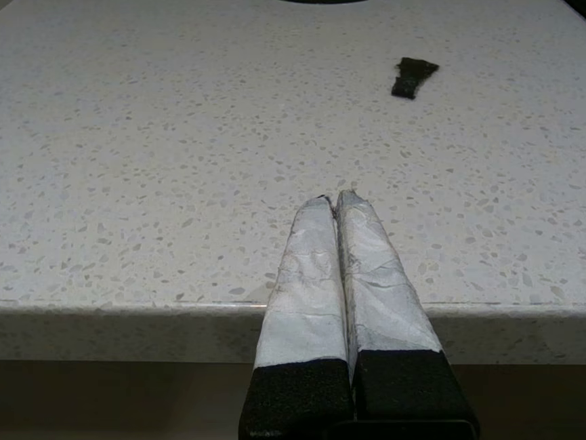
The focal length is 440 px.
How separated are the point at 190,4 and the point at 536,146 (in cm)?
27.7

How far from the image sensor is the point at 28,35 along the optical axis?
318 mm

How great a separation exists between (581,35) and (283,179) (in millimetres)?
243

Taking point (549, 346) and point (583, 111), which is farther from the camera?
point (583, 111)

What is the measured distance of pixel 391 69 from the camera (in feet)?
0.88

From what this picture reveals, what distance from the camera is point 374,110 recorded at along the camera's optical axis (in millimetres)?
238

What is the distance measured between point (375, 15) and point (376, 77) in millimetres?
91

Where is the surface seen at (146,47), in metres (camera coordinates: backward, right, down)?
(-0.297, -0.098, -0.115)

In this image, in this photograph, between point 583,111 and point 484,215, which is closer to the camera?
point 484,215

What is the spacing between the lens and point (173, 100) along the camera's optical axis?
0.25 m

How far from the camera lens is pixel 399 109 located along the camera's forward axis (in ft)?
0.78

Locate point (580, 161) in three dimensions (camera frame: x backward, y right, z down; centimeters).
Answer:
(-20.4, 13.4, -2.8)

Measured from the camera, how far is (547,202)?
18.7cm

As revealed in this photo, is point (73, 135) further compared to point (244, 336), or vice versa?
point (73, 135)

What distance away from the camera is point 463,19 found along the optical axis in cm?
31.4

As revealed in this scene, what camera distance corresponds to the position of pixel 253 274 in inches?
6.42

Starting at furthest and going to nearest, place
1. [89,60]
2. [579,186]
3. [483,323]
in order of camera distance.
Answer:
[89,60] → [579,186] → [483,323]

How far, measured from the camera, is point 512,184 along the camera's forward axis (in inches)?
7.68

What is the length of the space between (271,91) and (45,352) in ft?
0.57

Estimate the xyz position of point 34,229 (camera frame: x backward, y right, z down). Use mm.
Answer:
(-180, -106, 4)

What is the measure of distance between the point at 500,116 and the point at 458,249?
0.329 ft

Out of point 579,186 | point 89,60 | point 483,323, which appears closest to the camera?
point 483,323

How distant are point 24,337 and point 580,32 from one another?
36.8cm
